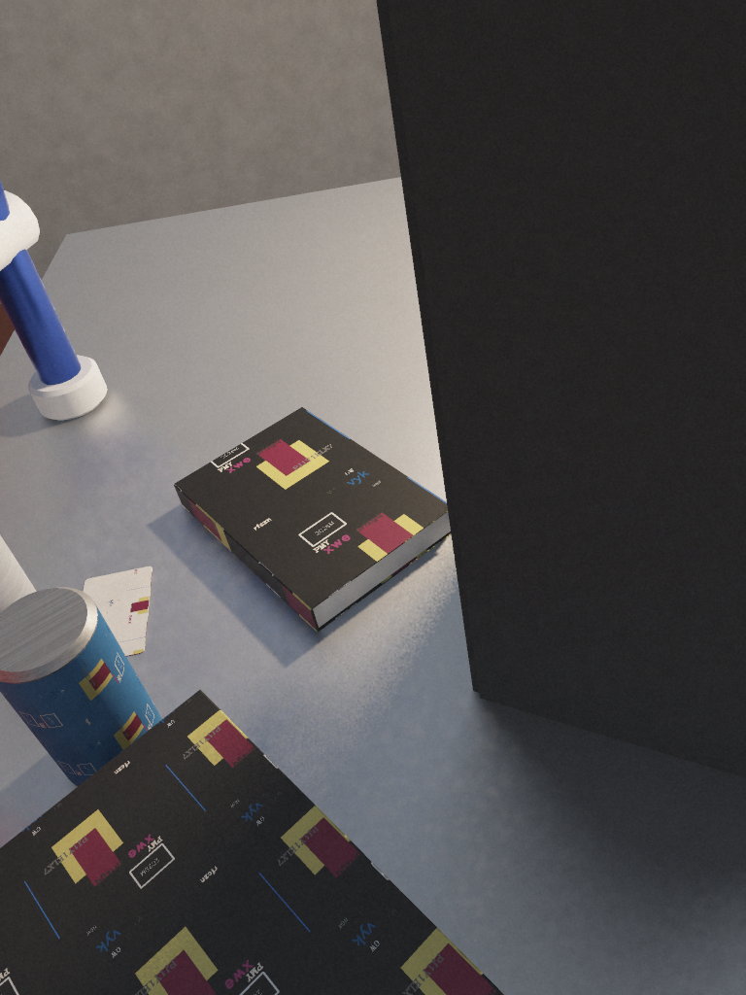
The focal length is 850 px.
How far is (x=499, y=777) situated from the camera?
1.602ft

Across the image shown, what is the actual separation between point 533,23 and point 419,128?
0.05 metres

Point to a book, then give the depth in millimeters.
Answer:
(315, 514), 642 millimeters

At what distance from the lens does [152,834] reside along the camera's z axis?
434mm

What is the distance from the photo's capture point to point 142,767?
18.28 inches

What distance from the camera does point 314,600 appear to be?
1.896 ft

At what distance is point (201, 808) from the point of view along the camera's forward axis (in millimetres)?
440

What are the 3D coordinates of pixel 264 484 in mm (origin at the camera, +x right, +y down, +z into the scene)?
(-87, -10, 678)

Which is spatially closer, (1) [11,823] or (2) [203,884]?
(2) [203,884]

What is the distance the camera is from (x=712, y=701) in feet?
1.42

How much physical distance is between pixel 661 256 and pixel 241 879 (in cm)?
33.4

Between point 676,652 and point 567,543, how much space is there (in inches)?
3.23

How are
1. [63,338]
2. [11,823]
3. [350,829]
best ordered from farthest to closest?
1. [63,338]
2. [11,823]
3. [350,829]

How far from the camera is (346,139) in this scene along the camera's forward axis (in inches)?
105.99

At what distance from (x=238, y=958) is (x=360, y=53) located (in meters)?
2.65

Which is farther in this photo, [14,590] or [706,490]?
[14,590]

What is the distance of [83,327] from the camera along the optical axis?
97.7 centimetres

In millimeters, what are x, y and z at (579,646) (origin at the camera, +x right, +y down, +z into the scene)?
(110, 79, 451)
